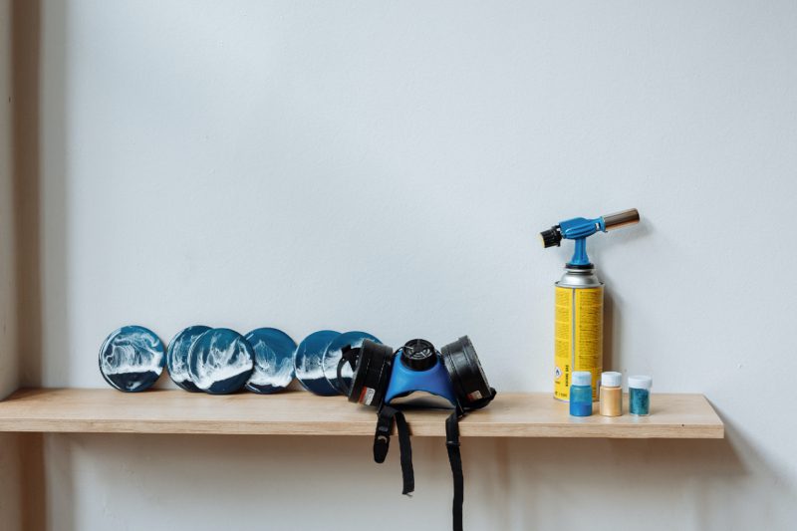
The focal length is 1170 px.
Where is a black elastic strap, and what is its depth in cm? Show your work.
Pixel: (402, 444)
Edges: (383, 405), (410, 493)
Apparent span = √((410 - 383)² + (493 - 405)²) = 92 px
Real span ≈ 12.0 cm
Depth = focal length · real span / apparent span = 1170 · 12.0 / 92 = 152.6 cm
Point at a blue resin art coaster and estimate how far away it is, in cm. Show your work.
Pixel: (132, 359)
Edges: (110, 383), (154, 334)
Apparent span = √((154 - 110)² + (383 - 334)²) = 66 px
Real span ≈ 9.6 cm
Depth = focal length · real span / apparent span = 1170 · 9.6 / 66 = 170.2 cm
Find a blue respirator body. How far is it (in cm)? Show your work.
Pixel: (418, 374)
Edges: (393, 367), (452, 385)
Apparent span = √((452 - 393)² + (385 - 367)²) = 62 px
Real span ≈ 8.4 cm
Depth = focal length · real span / apparent span = 1170 · 8.4 / 62 = 158.5 cm
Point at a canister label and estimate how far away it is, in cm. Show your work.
Pixel: (578, 337)
Edges: (569, 398), (582, 288)
Apparent span = √((582 - 569)² + (398 - 288)²) = 111 px
Real span ≈ 15.2 cm
Depth = focal length · real span / apparent span = 1170 · 15.2 / 111 = 160.2 cm
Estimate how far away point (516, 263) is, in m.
1.678
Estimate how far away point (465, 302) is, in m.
1.687
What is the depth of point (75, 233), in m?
1.717
